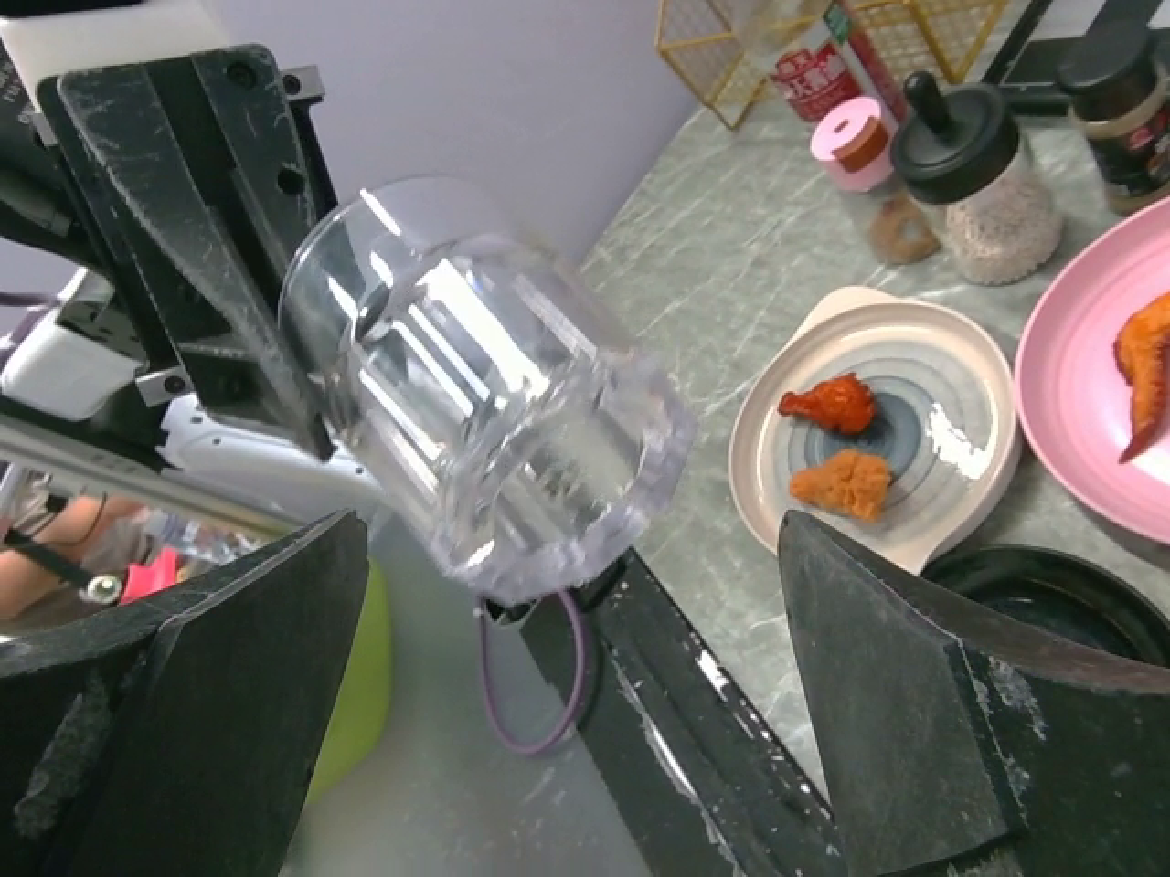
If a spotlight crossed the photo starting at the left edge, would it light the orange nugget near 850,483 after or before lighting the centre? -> after
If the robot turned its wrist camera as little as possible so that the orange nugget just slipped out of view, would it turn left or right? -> left
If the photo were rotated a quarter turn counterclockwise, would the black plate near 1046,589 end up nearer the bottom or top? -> top
